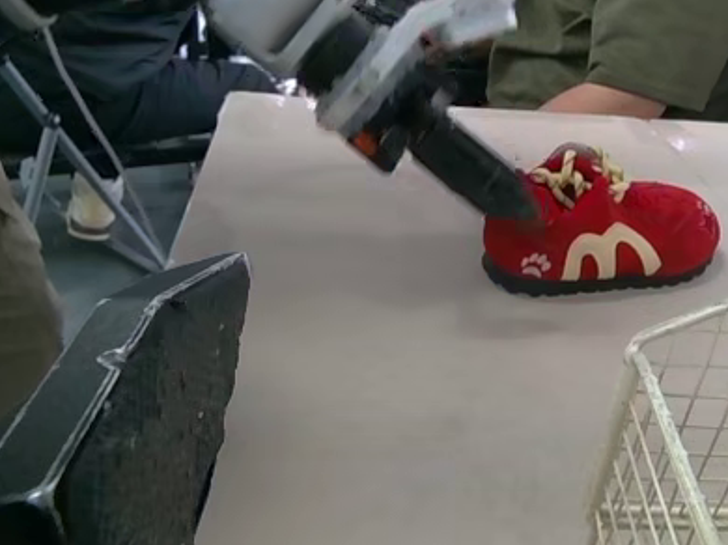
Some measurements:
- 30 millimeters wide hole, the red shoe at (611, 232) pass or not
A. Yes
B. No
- B
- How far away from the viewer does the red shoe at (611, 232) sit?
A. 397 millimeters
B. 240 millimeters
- A
